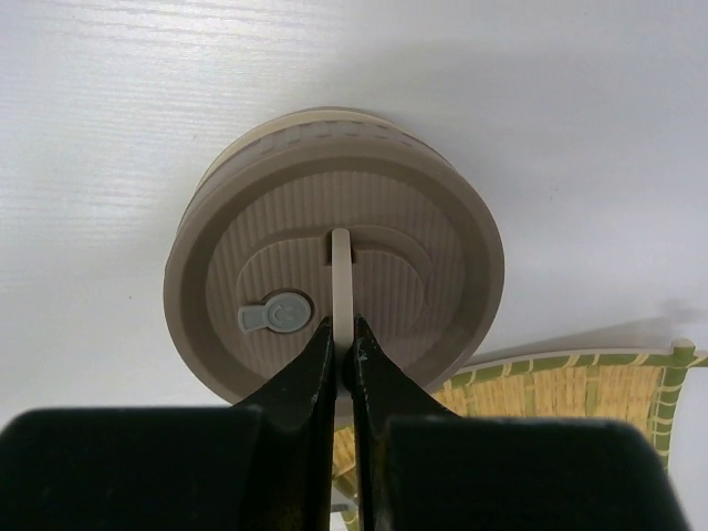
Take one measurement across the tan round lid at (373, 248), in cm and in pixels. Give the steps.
Actual size ≈ 10.6 cm
Endpoints: (167, 262), (499, 240)
Apparent size = sqrt((499 - 167)^2 + (262 - 240)^2) = 333 px
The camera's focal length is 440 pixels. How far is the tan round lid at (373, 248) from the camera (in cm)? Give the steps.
Distance = focal length * actual size / apparent size = 440 * 10.6 / 333 = 14.0 cm
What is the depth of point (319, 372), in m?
0.096
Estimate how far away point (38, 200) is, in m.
0.204
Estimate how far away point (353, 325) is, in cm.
12.4
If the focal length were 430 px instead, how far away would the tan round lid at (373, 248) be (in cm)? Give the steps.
Distance = focal length * actual size / apparent size = 430 * 10.6 / 333 = 13.7 cm
